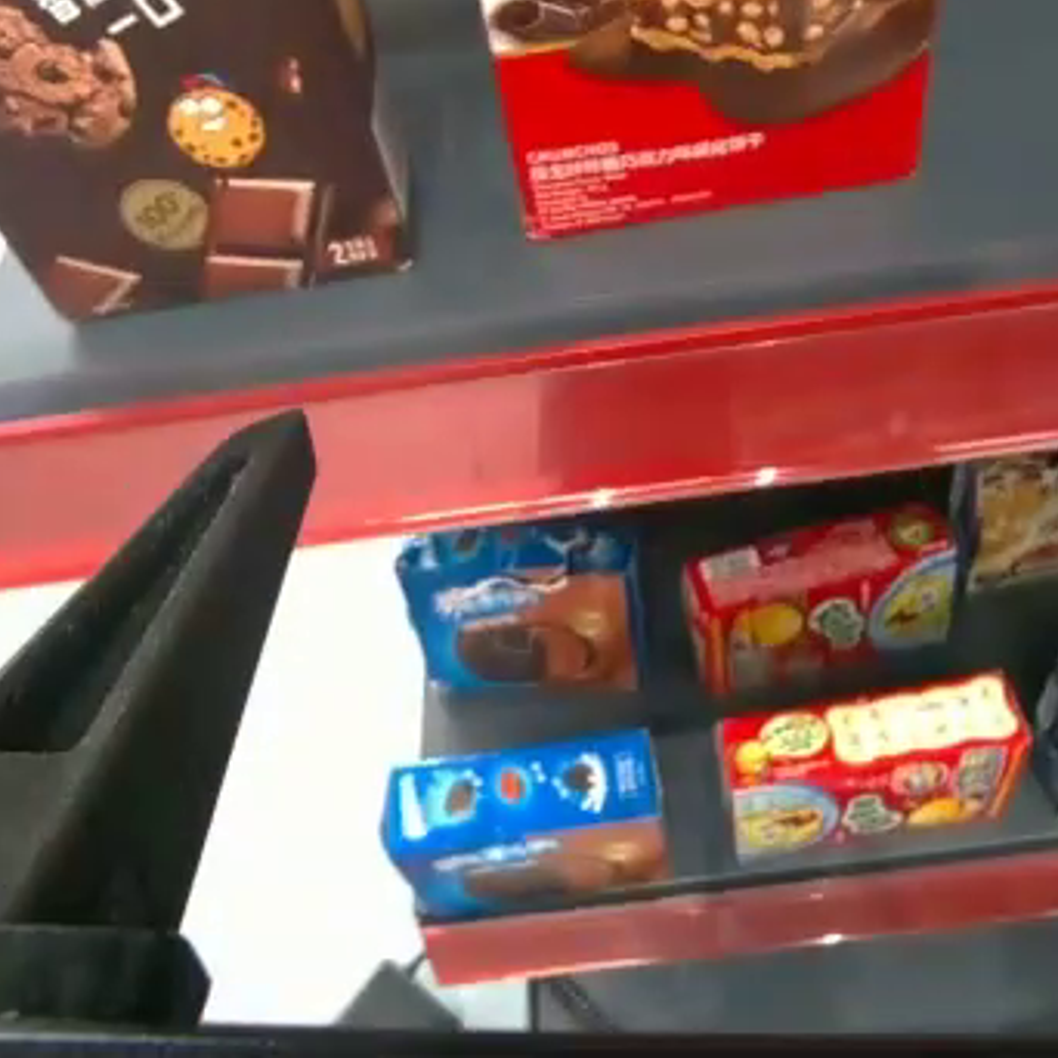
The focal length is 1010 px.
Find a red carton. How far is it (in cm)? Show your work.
Pixel: (889, 762)
Edge pixels: (730, 791), (1029, 739)
Apparent span = sqrt((1029 - 730)**2 + (791 - 739)**2) = 303 px
Physical span ~ 14.5 cm
Distance from the camera = focal length * physical span / apparent span = 1010 * 14.5 / 303 = 48.3 cm
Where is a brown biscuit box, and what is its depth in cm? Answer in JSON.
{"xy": [134, 81], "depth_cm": 20.1}
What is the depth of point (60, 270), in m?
0.232
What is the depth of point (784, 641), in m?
0.574
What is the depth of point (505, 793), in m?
0.490
